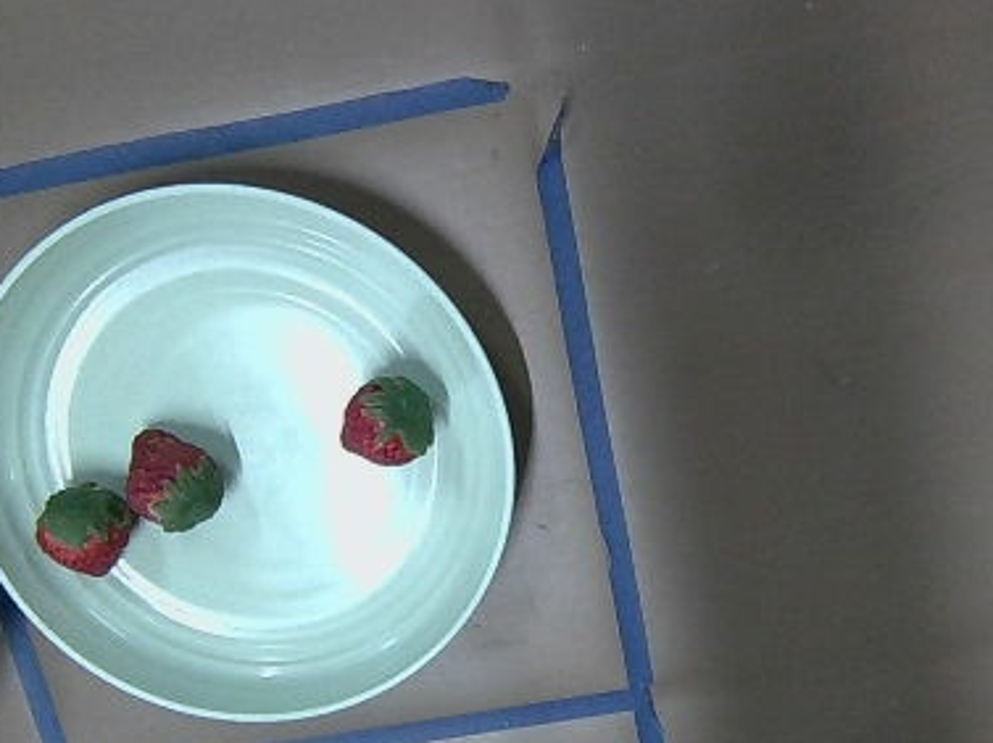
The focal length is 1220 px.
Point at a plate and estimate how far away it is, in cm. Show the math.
Location: (254, 304)
Edges: (234, 185), (234, 720)
Size in pixels = 720 − 185 = 535 px
Real size ≈ 19.7 cm
Depth = focal length × real size ÷ size in pixels = 1220 × 19.7 ÷ 535 = 44.9 cm
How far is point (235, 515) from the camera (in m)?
0.45
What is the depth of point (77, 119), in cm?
41.6
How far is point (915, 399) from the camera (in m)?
0.44
